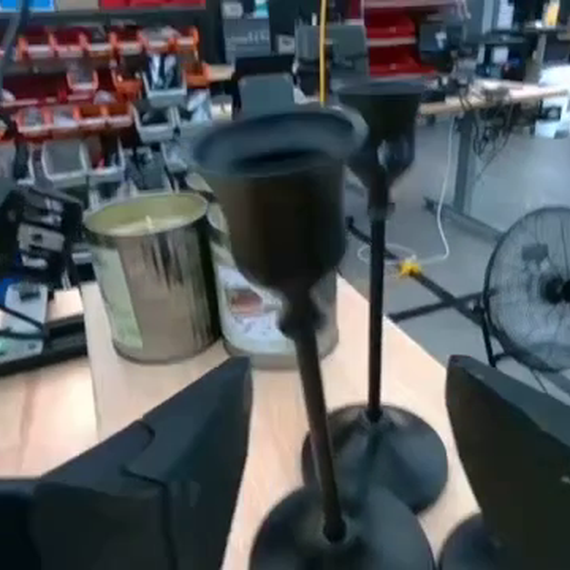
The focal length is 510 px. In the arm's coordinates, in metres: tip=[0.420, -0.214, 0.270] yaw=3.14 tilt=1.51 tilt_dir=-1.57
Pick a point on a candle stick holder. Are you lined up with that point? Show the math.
Candle stick holder: at (268, 157)
Going straight down, the gripper lands at: (347, 375)
Error right in the image ≈ -0.013 m
Error up in the image ≈ -0.001 m
Image right, in the arm's axes = (cos(yaw), sin(yaw)) = (cos(3.14), sin(3.14)) = (-1.000, 0.002)
Image up, in the arm's axes = (-sin(yaw), cos(yaw)) = (-0.002, -1.000)
Move = error right × image right + error up × image up = -0.013 × (-1.000, 0.002) + (-0.001) × (-0.002, -1.000) = (0.013, 0.001) m
Goal = tip + move = (0.420, -0.214) + (0.013, 0.001) = (0.433, -0.213) m
Length of the move = √(0.013² + 0.001²) = 0.013 m
Lined up (within 0.02 m)? 0.013 < 0.02, so yes
